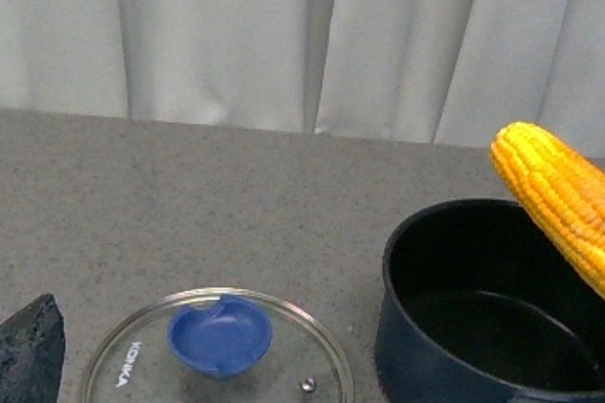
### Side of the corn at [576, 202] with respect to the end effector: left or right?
With the gripper as reference, the corn at [576, 202] sits to the right.

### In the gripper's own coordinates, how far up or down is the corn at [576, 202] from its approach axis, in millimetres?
The gripper's vertical error to the corn at [576, 202], expressed in its own frame, is 117 mm down.

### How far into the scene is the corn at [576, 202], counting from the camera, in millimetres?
The range from the camera to the corn at [576, 202] is 360 mm.

